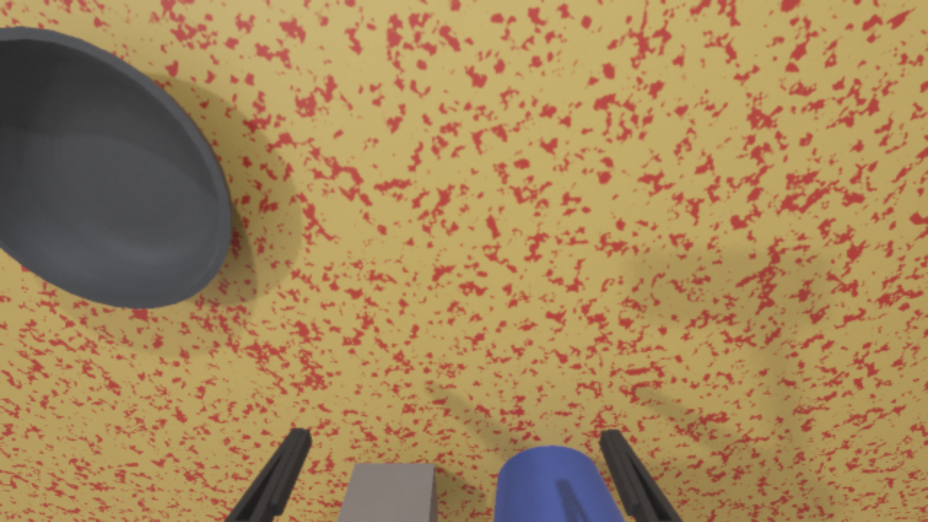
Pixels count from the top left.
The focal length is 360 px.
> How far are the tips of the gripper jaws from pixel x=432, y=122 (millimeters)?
approx. 106 mm
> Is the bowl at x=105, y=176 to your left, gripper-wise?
yep
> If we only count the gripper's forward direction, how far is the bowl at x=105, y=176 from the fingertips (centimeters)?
approx. 5.1 cm
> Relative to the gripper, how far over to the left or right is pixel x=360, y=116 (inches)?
left by 1.3 in
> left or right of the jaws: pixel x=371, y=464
left
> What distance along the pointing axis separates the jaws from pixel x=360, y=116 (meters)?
approx. 0.053 m
